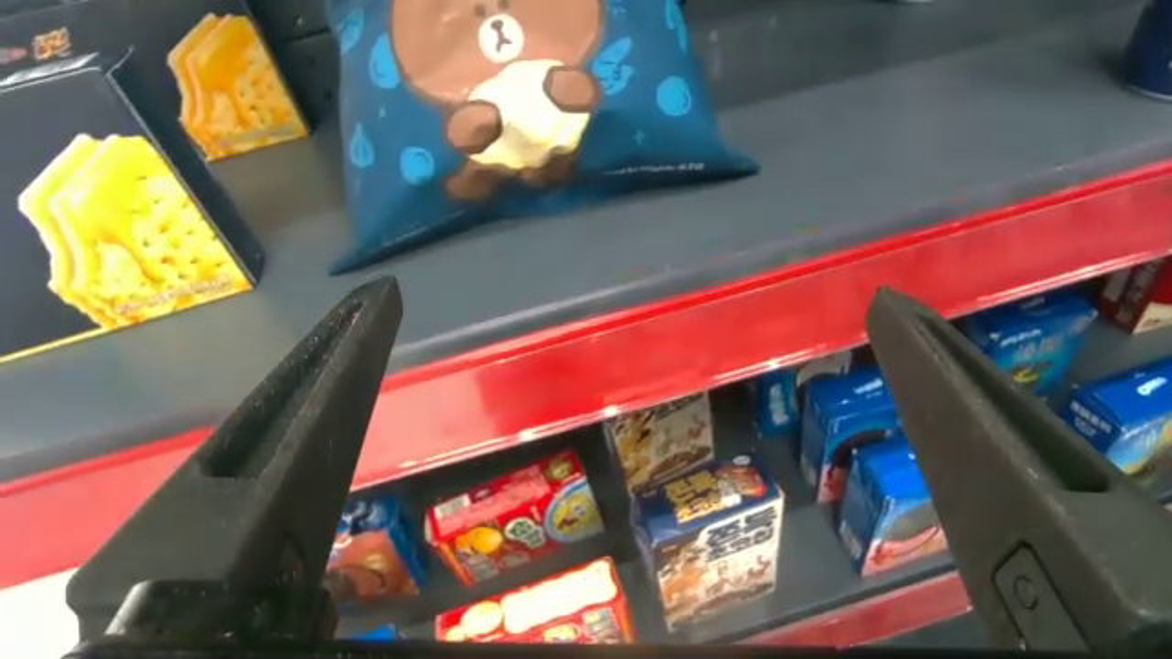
The orange box near 526,513 is the goal: which vertical direction on screen gets the red shelf lip there?
A) up B) down
B
Suppose the orange box near 526,513 doesn't move. Would the red shelf lip have to travel farther from the camera or closer to the camera to reach it?
A) closer B) farther
B
